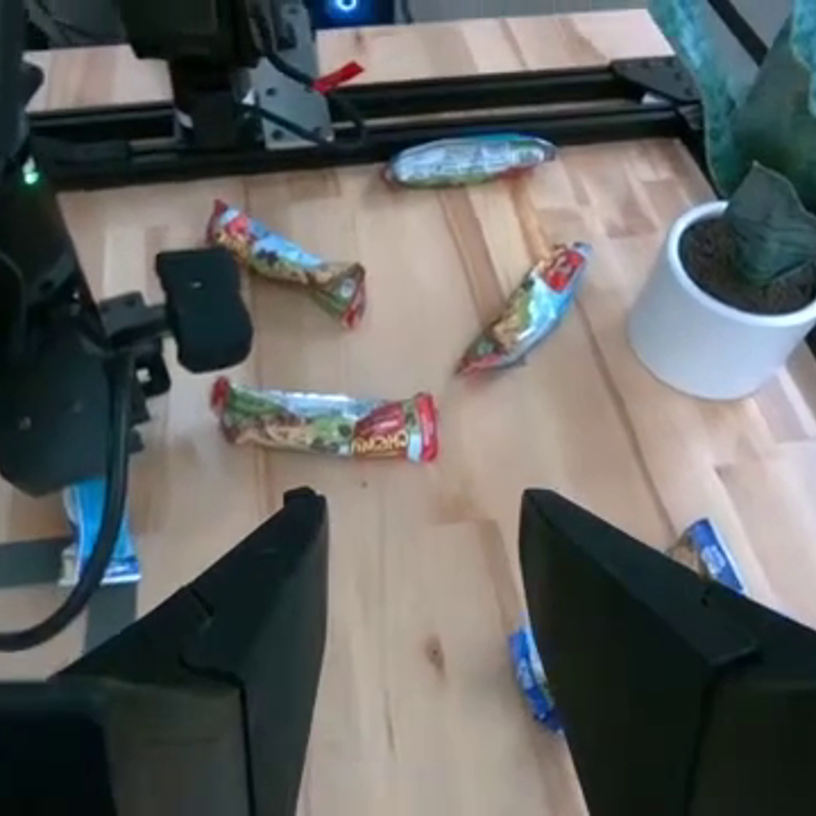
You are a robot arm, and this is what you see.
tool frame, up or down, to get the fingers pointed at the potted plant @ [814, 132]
Up.
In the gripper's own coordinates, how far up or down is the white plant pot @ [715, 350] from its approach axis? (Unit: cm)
6.0 cm down.
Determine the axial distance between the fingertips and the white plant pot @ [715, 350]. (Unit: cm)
30.3 cm.
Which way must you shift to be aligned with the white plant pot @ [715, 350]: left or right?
Right.
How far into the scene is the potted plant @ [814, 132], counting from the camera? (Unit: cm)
29.2 cm.
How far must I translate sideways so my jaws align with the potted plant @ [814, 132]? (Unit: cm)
16.7 cm to the right.
